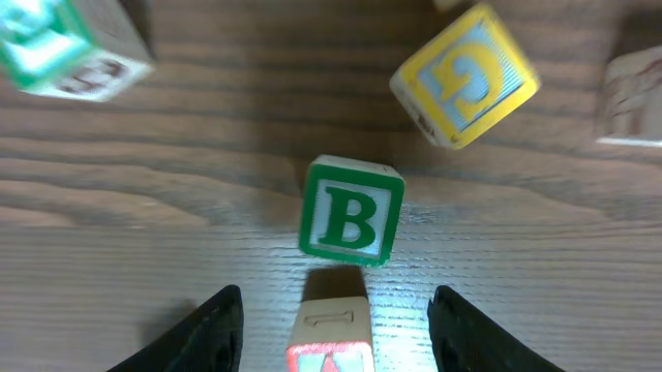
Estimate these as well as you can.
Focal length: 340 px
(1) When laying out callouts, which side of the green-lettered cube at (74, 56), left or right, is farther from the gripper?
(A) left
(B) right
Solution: A
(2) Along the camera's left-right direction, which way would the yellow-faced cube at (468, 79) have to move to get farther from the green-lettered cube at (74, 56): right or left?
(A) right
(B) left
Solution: A
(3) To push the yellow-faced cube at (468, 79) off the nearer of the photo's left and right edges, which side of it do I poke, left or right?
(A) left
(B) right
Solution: A
